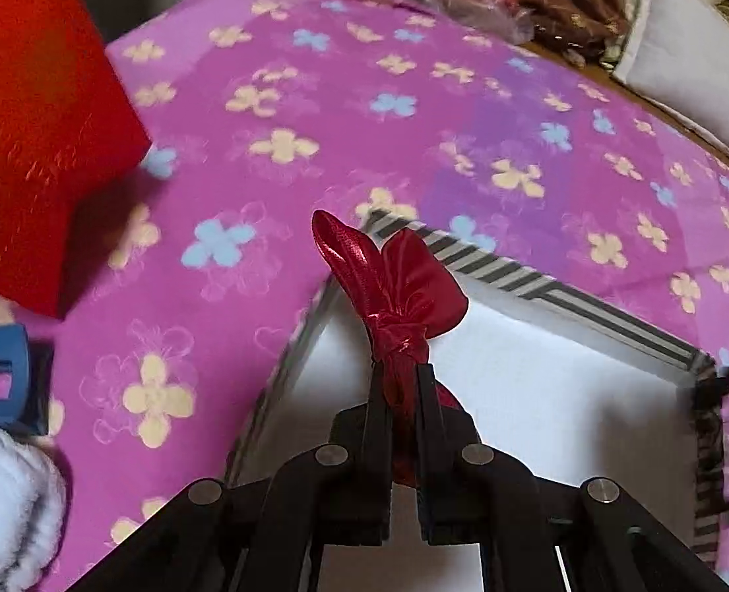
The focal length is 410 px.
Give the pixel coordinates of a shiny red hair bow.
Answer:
(401, 289)

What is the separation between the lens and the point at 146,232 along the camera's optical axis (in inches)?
8.39

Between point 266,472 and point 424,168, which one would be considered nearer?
point 266,472

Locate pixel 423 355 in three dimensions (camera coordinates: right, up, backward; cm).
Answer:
(1.9, -1.9, -12.8)

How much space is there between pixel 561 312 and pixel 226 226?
0.632ft

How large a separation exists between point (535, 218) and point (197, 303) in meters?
0.224

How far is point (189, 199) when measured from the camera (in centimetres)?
23.2

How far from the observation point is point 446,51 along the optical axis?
40.6 centimetres

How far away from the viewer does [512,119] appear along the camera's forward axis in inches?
13.28

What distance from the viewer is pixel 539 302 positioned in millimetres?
199

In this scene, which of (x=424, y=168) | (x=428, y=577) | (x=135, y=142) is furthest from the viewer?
(x=424, y=168)

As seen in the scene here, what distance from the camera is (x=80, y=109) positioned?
0.419 ft

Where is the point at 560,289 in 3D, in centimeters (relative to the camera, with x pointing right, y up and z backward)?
(9.9, 0.3, -19.0)

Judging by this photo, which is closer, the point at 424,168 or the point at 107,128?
the point at 107,128

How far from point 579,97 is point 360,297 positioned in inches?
17.70

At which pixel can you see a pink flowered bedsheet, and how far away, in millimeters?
[404,114], 312 millimeters

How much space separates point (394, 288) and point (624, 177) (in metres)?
0.318

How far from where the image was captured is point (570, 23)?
1.721ft

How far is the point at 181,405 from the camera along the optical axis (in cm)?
16.7
